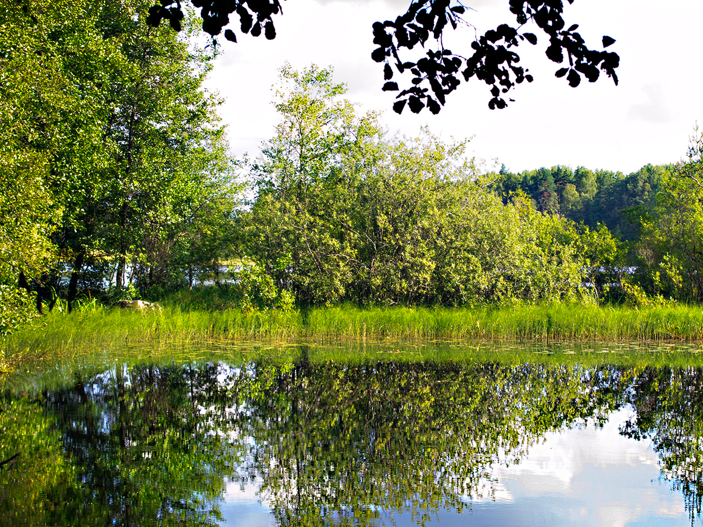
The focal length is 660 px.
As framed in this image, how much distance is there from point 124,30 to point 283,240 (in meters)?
7.99

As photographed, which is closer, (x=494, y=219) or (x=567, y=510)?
(x=567, y=510)

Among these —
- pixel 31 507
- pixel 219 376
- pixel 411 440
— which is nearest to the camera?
pixel 31 507

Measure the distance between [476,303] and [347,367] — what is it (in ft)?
28.0

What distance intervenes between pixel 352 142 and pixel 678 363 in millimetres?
13128

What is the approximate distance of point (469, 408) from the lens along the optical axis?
10121mm

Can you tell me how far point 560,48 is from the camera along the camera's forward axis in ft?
14.2

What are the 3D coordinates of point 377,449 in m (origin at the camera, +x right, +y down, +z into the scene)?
(0.32, 2.25, 7.94)

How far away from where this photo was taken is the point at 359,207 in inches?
890

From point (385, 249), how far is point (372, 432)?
13.7 meters

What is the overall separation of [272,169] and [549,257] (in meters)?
10.1

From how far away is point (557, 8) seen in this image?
4.21 m

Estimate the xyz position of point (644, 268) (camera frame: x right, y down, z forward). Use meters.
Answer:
(13.16, 0.20, 29.10)

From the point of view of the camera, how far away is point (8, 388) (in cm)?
1177

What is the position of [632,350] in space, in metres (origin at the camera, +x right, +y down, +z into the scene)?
(7.14, 2.22, 16.45)

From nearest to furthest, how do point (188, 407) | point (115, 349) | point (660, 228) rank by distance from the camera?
point (188, 407) < point (115, 349) < point (660, 228)

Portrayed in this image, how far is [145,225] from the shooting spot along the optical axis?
21.3 meters

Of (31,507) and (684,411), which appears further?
(684,411)

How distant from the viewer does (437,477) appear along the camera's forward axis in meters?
6.94

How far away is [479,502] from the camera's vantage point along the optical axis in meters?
6.28

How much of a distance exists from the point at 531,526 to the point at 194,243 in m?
22.4

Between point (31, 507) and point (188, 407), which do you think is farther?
point (188, 407)

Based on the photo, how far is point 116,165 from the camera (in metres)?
19.8
